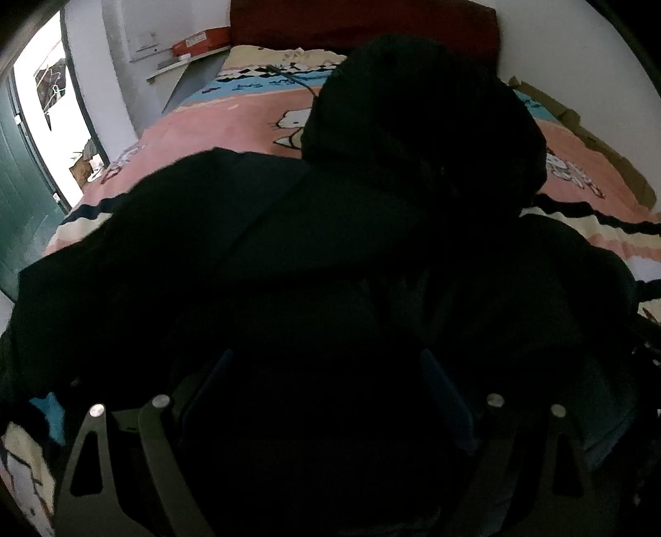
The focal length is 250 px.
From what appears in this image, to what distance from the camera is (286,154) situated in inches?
11.33

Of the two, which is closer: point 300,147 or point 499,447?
point 499,447

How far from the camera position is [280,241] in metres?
0.14

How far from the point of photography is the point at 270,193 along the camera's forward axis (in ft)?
0.50

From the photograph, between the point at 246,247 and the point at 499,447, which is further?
the point at 246,247

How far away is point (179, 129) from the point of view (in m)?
0.41

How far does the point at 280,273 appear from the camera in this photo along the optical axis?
12.8cm

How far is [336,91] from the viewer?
0.18 metres

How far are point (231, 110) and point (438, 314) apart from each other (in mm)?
580

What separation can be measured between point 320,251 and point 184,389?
3.71 inches

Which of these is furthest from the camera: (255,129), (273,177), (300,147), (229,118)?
(229,118)

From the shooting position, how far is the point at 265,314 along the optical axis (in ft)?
0.39

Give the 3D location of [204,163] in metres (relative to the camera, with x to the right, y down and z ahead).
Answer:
(-0.088, -0.082, 0.152)

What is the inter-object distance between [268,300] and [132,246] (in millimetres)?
92

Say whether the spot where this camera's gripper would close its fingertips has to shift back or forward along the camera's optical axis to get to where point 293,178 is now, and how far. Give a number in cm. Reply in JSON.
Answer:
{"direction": "forward", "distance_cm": 3.3}

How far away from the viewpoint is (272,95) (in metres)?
0.51

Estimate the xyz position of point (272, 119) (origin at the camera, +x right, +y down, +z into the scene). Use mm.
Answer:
(-100, -288, 387)

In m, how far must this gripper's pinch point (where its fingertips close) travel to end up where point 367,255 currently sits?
0.05

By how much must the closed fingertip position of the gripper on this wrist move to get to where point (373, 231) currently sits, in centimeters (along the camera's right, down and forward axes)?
(2.7, -6.1, 1.2)

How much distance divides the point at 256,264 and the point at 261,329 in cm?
3.5

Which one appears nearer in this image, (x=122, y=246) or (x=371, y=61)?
(x=122, y=246)

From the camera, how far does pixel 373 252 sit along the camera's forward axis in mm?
137

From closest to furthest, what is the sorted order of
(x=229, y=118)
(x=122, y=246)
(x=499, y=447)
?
(x=499, y=447) → (x=122, y=246) → (x=229, y=118)

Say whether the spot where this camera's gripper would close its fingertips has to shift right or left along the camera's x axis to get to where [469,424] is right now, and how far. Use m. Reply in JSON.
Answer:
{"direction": "right", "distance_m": 0.044}

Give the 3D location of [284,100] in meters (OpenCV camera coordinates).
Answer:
(-0.101, -0.411, 0.474)

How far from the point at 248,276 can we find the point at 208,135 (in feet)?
1.24

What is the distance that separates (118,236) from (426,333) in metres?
0.19
